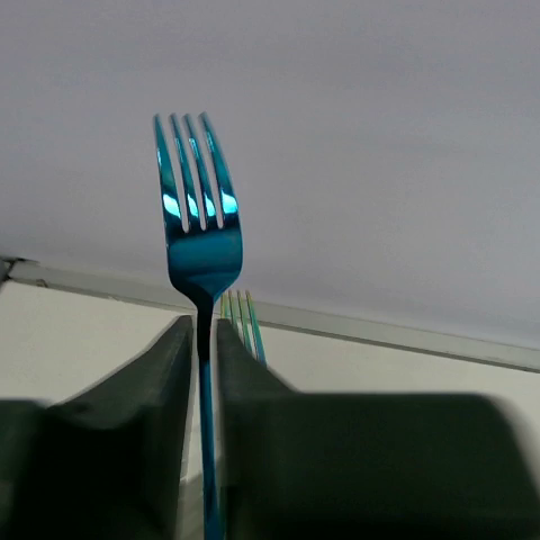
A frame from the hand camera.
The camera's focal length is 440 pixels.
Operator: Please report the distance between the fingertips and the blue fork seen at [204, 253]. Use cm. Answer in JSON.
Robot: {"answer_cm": 3.3}
